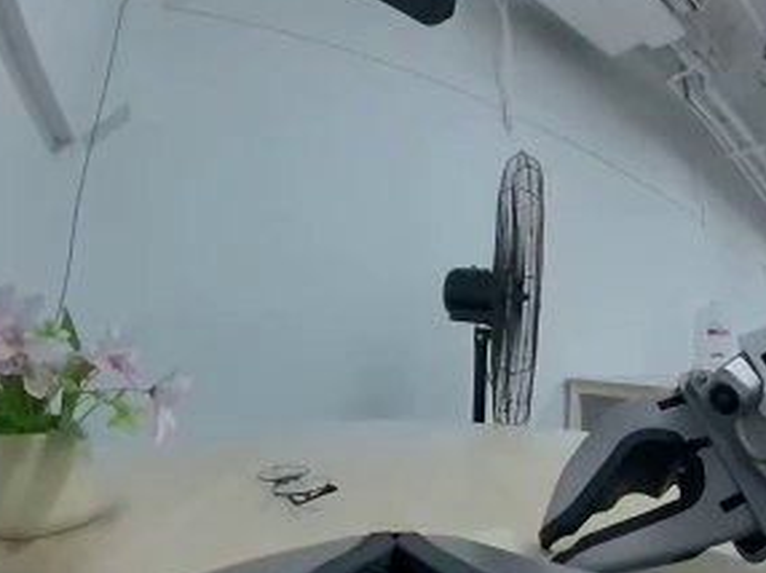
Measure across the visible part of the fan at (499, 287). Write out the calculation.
Physical size: about 24.6 cm
Opposite edges: (446, 283), (539, 291)
Size in pixels = sqrt((539 - 446)^2 + (291 - 283)^2) = 93 px
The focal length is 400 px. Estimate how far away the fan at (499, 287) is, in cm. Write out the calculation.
Distance = focal length * physical size / size in pixels = 400 * 24.6 / 93 = 105.8 cm
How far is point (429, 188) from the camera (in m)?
1.659
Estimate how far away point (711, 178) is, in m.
2.916
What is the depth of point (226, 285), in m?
1.289
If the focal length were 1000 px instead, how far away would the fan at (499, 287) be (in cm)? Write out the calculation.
Distance = focal length * physical size / size in pixels = 1000 * 24.6 / 93 = 264.5 cm
